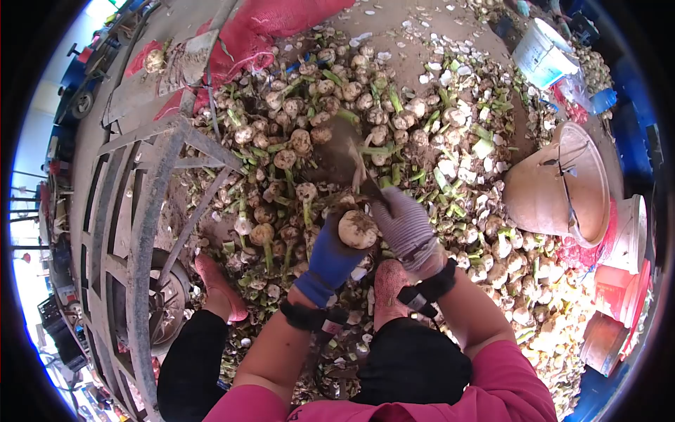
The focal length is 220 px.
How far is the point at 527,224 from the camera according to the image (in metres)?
0.41

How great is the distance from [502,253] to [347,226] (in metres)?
0.42

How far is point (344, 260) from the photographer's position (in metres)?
0.31

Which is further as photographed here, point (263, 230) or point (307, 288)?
point (263, 230)

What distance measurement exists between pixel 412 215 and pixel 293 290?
0.21m

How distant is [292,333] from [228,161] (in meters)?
0.40

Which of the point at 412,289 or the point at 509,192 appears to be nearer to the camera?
the point at 412,289

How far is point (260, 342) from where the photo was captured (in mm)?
266

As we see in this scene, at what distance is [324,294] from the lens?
29.9 cm

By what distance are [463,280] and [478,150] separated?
41.1cm

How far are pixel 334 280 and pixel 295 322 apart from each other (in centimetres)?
8.7

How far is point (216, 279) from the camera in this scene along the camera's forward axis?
1.697 feet

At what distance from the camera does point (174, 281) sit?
20.39 inches

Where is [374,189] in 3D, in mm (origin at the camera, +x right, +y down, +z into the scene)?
(51, -43, 310)

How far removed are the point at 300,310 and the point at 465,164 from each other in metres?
0.54

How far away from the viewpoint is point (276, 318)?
0.953 feet

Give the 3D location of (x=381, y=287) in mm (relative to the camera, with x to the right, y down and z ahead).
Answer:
(102, 167, 503)

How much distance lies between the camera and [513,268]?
1.321 feet

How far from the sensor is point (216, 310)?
446mm

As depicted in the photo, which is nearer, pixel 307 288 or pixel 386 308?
pixel 307 288

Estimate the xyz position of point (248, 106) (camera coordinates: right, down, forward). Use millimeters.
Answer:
(-297, -366, 589)
